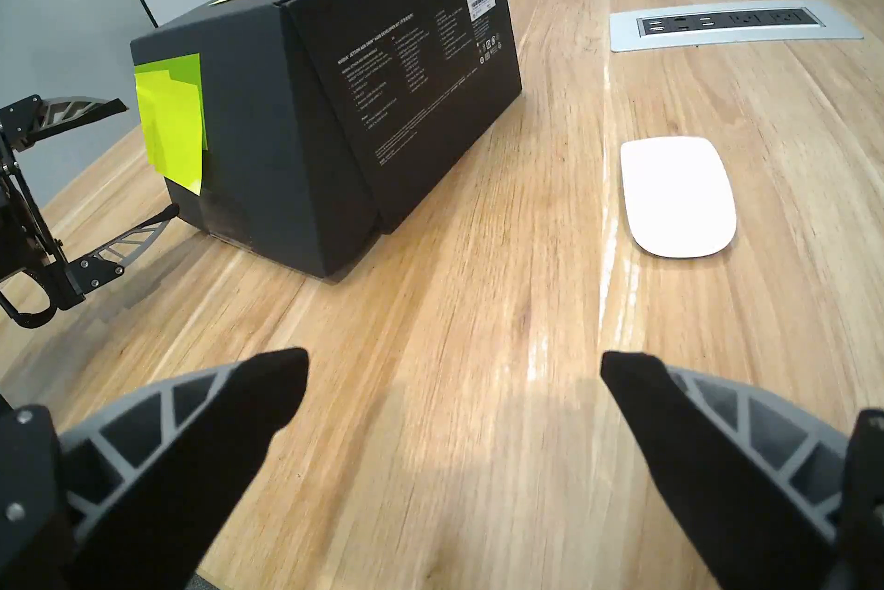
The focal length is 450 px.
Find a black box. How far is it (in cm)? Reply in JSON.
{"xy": [352, 77], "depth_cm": 25.3}
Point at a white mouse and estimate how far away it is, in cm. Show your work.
Pixel: (678, 199)
Opposite edges: (625, 204), (731, 189)
Size in the image = √((731 − 625)² + (204 − 189)²) = 107 px
Actual size ≈ 6.0 cm
Depth = focal length × actual size ÷ size in the image = 450 × 6.0 ÷ 107 = 25.2 cm
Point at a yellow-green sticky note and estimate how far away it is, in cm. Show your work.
Pixel: (166, 87)
Opposite edges: (166, 59), (176, 182)
Size in the image = √((176 − 166)² + (182 − 59)²) = 123 px
Actual size ≈ 8.9 cm
Depth = focal length × actual size ÷ size in the image = 450 × 8.9 ÷ 123 = 32.6 cm
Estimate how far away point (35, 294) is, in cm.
39.2
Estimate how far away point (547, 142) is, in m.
0.344
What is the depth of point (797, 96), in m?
0.308
